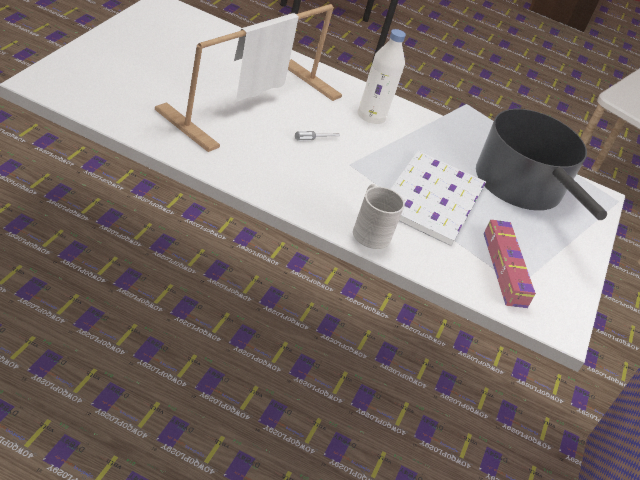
In terms of depth, which comes first from the camera: the pot at 527,174 or point 612,188?
Answer:
the pot at 527,174
Need depth of the book at 436,197 from the camera. Measure in cm.
Answer:
167 centimeters
Tell me the distance from the viewpoint to the bottle at 383,80. Measure in cm.
Answer:
178 centimeters
What is the distance between the camera and the screwdriver at 312,135? Measure in cm.
Answer:
173 centimeters
